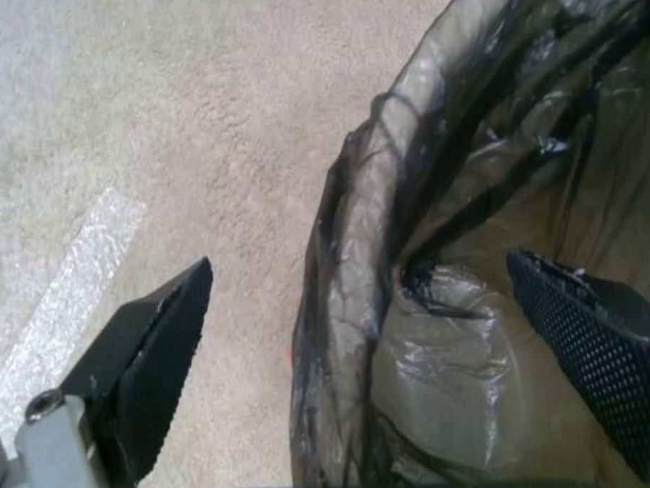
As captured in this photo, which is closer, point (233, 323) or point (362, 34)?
point (233, 323)

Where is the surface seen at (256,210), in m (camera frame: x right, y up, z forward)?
(-0.070, 0.026, 0.360)

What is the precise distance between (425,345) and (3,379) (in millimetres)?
365

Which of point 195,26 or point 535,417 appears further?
point 195,26

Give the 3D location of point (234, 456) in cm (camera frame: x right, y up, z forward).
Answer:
(-7.7, -13.5, 29.7)

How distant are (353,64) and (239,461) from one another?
13.27 inches

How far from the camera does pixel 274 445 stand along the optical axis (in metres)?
0.302

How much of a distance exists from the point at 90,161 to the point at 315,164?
227mm

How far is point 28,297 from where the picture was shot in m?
0.310

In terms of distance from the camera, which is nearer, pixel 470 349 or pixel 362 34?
pixel 470 349

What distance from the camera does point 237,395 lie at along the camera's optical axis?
30.7 cm

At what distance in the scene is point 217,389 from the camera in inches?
12.08

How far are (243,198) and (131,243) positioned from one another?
0.109m

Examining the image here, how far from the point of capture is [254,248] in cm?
34.8

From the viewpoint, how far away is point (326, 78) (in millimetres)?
410

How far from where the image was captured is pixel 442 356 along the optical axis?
33.1 cm

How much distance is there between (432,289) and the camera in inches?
13.41

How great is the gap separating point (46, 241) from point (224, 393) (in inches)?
7.76

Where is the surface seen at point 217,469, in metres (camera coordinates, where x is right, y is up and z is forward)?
(-0.090, -0.142, 0.294)

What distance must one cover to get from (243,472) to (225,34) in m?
0.342

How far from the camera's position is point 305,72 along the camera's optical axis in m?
0.408
